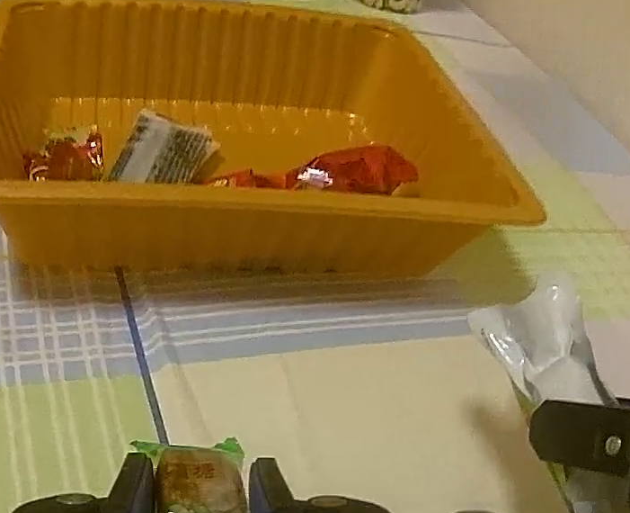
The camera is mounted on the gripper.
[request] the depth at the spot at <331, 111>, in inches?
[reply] approximately 18.2 inches
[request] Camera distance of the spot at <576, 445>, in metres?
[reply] approximately 0.185 metres
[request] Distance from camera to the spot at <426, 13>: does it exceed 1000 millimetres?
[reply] nope
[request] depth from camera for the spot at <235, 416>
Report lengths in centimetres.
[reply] approximately 26.2 centimetres
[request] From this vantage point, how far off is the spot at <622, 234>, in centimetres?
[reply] approximately 45.7 centimetres
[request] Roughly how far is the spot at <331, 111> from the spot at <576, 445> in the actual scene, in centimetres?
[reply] approximately 32.5 centimetres
